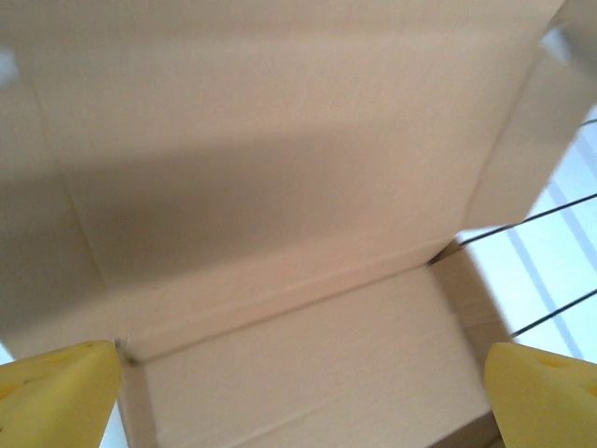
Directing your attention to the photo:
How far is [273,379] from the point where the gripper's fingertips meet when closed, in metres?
0.206

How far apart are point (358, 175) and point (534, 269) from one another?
0.967ft

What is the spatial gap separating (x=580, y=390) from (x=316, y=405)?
245 mm

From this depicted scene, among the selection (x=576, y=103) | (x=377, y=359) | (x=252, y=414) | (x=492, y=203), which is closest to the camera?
(x=576, y=103)

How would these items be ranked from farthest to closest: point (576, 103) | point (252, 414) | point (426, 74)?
point (252, 414), point (576, 103), point (426, 74)

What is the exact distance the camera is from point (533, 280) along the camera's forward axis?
0.391m

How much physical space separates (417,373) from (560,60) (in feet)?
0.826

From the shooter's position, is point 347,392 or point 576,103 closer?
point 576,103

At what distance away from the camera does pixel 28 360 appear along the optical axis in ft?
0.260

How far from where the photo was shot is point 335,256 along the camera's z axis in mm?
269

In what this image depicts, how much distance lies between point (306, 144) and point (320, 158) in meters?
0.014

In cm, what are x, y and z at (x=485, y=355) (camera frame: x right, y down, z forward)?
(17.0, 11.6, 33.0)

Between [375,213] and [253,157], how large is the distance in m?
0.110

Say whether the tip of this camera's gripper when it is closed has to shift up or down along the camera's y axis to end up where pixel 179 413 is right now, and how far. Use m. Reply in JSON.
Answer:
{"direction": "down", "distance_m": 0.096}

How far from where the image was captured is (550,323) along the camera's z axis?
1.238ft

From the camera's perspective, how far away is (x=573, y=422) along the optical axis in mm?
66

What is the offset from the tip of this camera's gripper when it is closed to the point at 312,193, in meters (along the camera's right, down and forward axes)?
(0.008, -0.053, 0.118)

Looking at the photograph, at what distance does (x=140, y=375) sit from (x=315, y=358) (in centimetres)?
13.1

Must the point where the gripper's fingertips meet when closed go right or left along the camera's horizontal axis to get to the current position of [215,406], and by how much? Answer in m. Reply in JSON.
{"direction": "left", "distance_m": 0.060}

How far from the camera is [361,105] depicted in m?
0.182

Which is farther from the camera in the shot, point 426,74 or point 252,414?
point 252,414

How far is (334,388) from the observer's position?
0.292m

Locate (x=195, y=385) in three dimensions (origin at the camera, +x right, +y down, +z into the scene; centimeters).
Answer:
(-7.3, 11.5, 26.5)

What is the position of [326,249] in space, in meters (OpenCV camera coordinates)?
(0.020, 0.016, 0.257)

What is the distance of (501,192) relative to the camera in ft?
0.921

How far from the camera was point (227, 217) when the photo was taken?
195mm

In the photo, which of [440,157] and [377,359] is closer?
[440,157]
